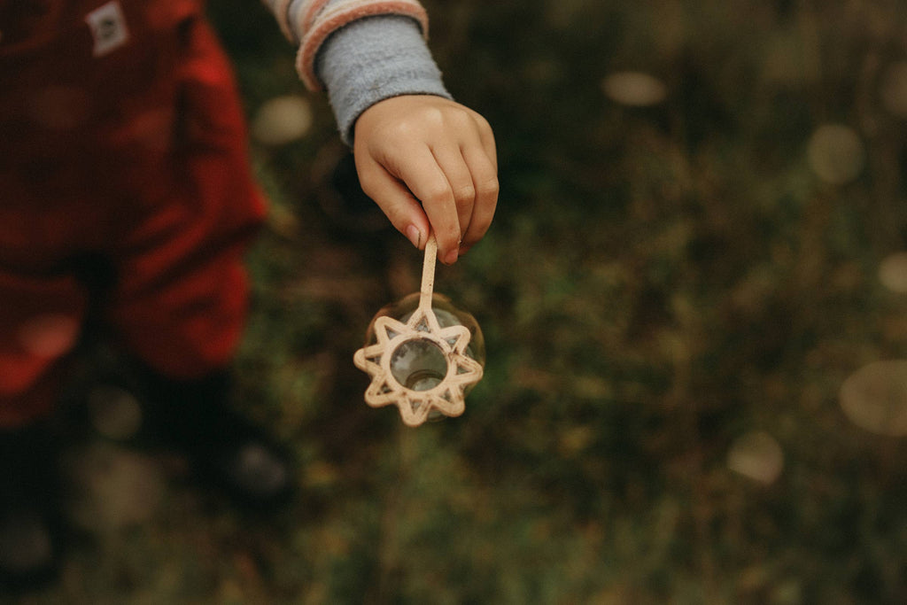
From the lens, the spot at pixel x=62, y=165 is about 297 millimetres away.
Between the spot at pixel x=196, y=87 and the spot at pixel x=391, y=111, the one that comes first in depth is the spot at pixel x=391, y=111.
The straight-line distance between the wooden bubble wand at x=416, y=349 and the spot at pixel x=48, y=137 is 155 millimetres.
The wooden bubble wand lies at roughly 257 millimetres from the camera.
